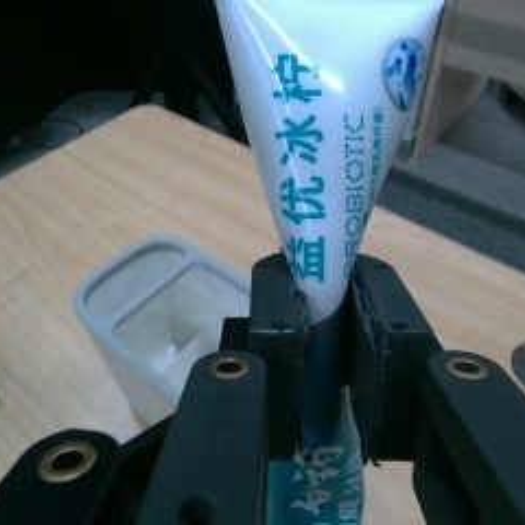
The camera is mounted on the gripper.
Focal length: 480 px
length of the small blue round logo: 0.4 in
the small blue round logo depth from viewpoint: 2.8 in
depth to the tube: 2.8 in
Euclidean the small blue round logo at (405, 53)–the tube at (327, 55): 0.5 in
